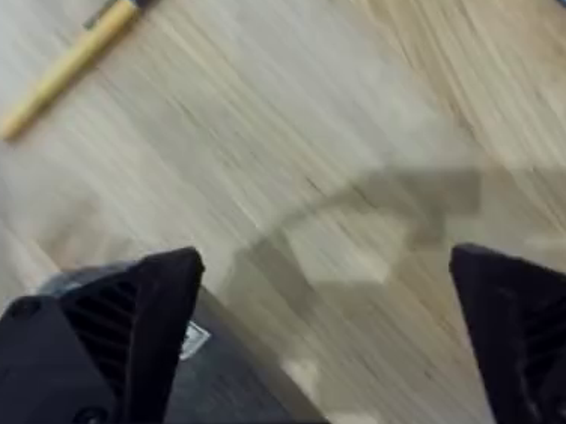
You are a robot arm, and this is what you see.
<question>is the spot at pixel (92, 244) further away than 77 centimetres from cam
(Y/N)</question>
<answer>N</answer>
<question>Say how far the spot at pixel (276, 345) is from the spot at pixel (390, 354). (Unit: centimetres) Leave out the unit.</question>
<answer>6.4</answer>
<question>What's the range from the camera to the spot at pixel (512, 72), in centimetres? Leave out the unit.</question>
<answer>28.7</answer>
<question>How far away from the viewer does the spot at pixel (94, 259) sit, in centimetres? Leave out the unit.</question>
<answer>33.1</answer>
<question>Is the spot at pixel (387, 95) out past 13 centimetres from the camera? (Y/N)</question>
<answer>Y</answer>
